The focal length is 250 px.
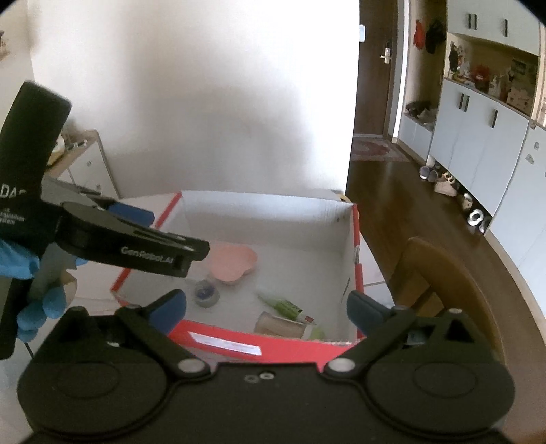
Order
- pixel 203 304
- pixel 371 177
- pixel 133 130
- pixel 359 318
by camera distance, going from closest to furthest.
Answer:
pixel 359 318, pixel 203 304, pixel 133 130, pixel 371 177

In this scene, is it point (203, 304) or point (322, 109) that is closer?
point (203, 304)

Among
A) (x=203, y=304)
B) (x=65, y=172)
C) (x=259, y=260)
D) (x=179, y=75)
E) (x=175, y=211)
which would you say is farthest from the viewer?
(x=179, y=75)

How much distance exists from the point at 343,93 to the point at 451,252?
1.217 m

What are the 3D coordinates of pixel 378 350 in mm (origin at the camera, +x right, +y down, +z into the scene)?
(32, 34, 62)

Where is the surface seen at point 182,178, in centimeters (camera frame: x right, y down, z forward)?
(-43.9, -28.2, 125.3)

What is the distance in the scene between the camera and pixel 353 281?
26.5cm

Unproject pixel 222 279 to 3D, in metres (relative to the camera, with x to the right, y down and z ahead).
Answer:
(-0.065, 0.069, 0.363)

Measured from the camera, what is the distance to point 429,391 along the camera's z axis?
0.040 meters

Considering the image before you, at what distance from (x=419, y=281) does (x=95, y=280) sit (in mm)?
618

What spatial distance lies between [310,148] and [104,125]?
105.2 cm

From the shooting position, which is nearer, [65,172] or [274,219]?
[274,219]

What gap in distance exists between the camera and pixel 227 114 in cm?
105.4

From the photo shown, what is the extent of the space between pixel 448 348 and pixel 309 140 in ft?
3.996

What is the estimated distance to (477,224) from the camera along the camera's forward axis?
1.493m

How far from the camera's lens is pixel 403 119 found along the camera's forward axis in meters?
2.321

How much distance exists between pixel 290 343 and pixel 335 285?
7.01 inches

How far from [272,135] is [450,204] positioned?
1642mm

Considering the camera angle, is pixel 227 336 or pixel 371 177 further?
pixel 371 177

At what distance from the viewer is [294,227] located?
1.297ft

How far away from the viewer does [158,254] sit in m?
0.140

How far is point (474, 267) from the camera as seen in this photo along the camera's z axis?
1242 mm

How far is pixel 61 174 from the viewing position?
2.468 ft
